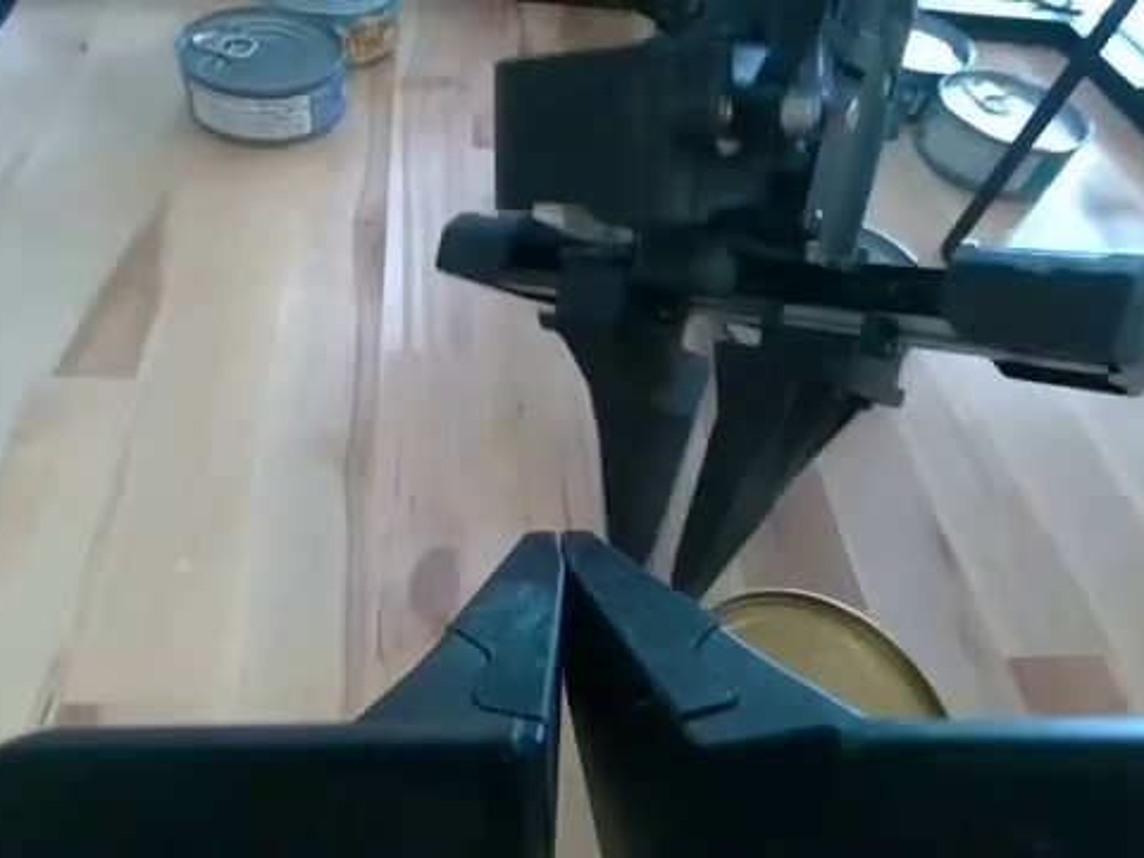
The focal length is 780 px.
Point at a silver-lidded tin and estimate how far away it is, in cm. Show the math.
Location: (258, 56)
Opposite edges: (184, 76), (344, 76)
Apparent size = 344 - 184 = 160 px
Actual size: about 7.7 cm
Distance = focal length * actual size / apparent size = 780 * 7.7 / 160 = 37.5 cm
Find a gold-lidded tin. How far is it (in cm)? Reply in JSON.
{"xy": [816, 635], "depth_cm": 23.0}
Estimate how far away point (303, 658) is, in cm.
24.2
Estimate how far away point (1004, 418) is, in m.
0.341
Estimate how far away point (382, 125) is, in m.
0.424
